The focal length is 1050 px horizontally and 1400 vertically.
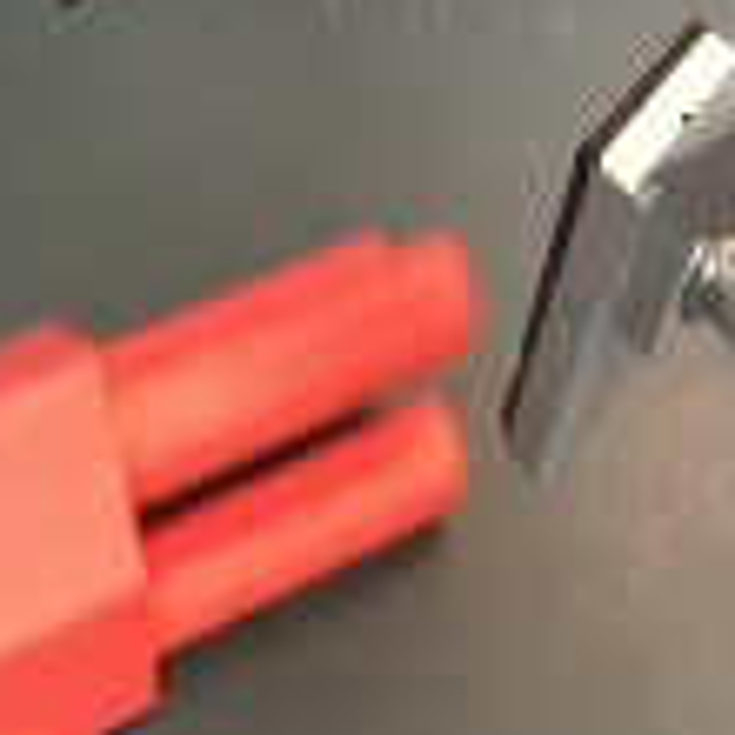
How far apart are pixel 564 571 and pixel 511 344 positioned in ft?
0.127

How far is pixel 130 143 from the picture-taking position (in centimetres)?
23.5

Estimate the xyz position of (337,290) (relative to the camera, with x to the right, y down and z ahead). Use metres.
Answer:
(-0.005, -0.009, 0.166)

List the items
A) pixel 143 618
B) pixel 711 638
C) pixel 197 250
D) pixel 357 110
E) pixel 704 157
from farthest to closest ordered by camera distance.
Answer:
1. pixel 357 110
2. pixel 197 250
3. pixel 711 638
4. pixel 143 618
5. pixel 704 157

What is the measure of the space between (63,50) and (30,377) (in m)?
0.125

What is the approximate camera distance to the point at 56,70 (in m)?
0.244

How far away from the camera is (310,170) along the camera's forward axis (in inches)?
9.23

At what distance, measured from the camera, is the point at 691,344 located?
21.9 cm

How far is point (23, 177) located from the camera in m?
0.229

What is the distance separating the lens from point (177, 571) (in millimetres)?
166

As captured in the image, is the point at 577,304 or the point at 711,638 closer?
the point at 577,304

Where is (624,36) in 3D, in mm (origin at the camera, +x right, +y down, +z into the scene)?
(60, -59, 258)

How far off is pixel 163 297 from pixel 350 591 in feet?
0.207

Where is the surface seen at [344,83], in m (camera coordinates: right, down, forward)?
(-0.006, -0.050, 0.247)

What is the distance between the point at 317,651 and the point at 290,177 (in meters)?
0.085

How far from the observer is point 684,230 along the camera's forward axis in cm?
11.2

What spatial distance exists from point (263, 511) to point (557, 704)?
0.056 metres

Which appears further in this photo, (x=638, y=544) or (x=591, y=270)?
(x=638, y=544)

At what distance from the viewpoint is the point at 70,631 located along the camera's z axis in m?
0.144

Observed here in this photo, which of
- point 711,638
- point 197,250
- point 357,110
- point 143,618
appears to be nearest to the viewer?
point 143,618

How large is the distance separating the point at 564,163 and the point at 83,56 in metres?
0.114

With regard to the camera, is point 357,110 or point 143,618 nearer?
point 143,618

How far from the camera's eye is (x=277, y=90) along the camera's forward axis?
0.245 metres
